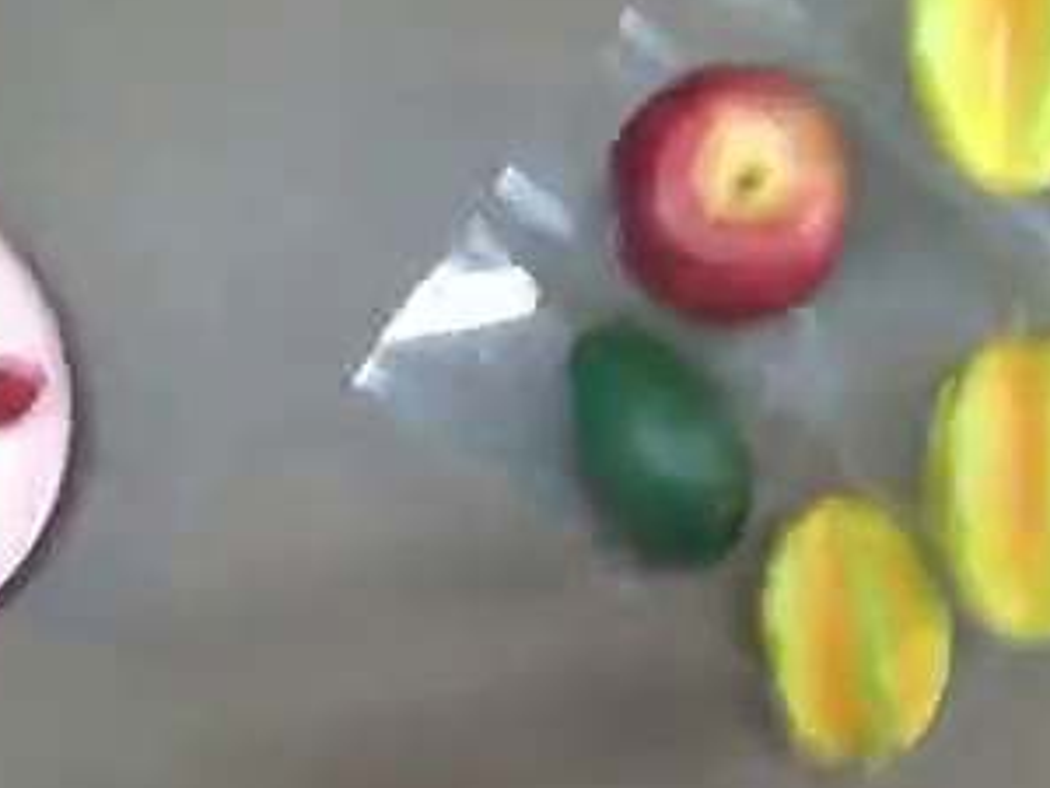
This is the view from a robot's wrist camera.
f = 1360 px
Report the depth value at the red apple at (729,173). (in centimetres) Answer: 40.9 centimetres.
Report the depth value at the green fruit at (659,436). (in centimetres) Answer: 49.4 centimetres.
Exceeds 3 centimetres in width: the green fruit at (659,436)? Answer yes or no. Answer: Yes.
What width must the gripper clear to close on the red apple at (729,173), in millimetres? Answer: 70 millimetres.
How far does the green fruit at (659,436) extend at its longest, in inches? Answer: 3.8 inches.
